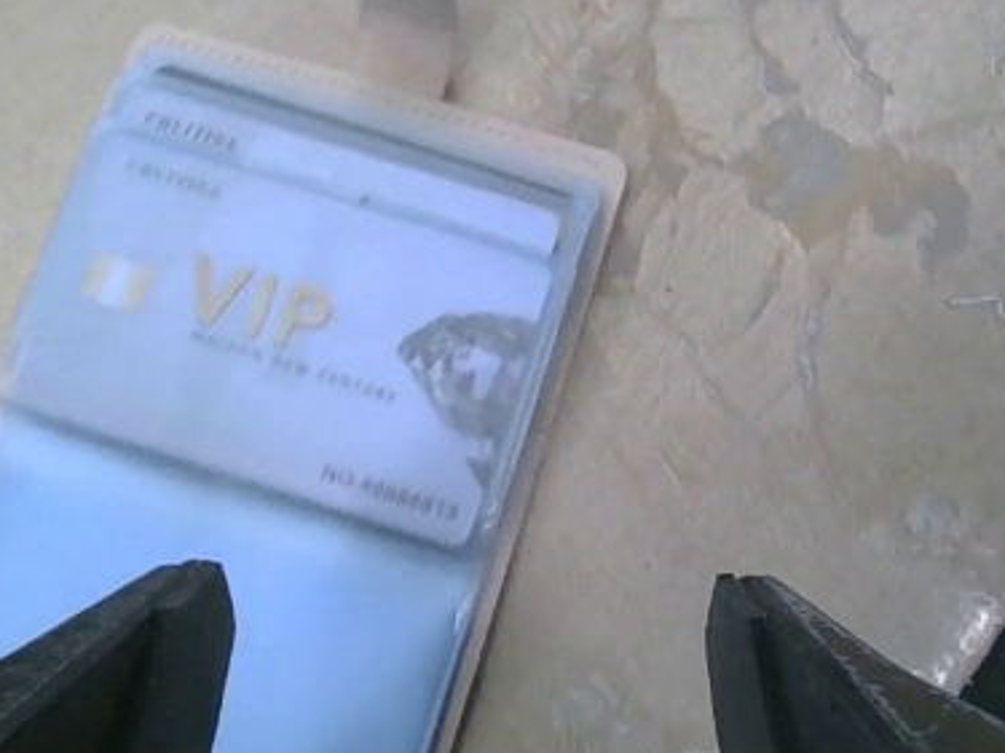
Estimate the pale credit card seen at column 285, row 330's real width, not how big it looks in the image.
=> around 6.4 cm
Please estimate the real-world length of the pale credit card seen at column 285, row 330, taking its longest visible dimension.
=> around 9.2 cm
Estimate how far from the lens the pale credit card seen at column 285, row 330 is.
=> around 20.8 cm
